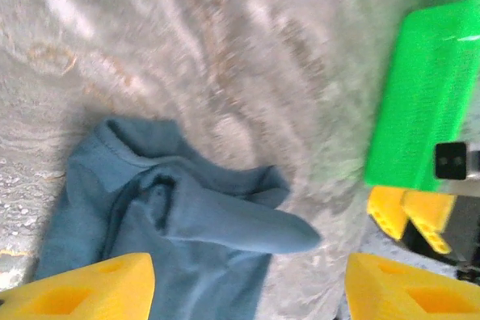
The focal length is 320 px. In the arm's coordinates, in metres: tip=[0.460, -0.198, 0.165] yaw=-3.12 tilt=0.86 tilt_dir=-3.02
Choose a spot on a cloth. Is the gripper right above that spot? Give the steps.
Cloth: at (142, 193)
Going straight down, the gripper lands at: (67, 157)
Offset right in the image ≈ 0.035 m
Offset up in the image ≈ -0.032 m
Image right, in the arm's axes = (cos(yaw), sin(yaw)) = (cos(-3.12), sin(-3.12)) = (-1.000, -0.022)
Image up, in the arm's axes = (-sin(yaw), cos(yaw)) = (0.022, -1.000)
Move = offset right × image right + offset up × image up = 0.035 × (-1.000, -0.022) + (-0.032) × (0.022, -1.000) = (-0.036, 0.031) m
Target = tip + move = (0.460, -0.198) + (-0.036, 0.031) = (0.424, -0.167) m
Length of the move = √((-0.036)² + 0.031²) = 0.048 m
Lined up (within 0.02 m)? 0.048 ≥ 0.02, so no
